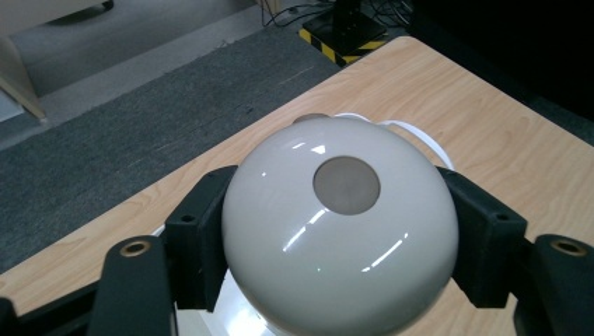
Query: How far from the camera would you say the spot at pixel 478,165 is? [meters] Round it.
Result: 0.40
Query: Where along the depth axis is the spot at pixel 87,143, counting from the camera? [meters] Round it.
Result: 1.19
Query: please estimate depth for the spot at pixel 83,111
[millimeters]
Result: 1276
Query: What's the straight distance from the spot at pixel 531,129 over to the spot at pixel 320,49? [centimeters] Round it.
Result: 118
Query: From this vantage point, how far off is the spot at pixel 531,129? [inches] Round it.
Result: 17
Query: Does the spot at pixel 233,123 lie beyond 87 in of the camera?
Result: No
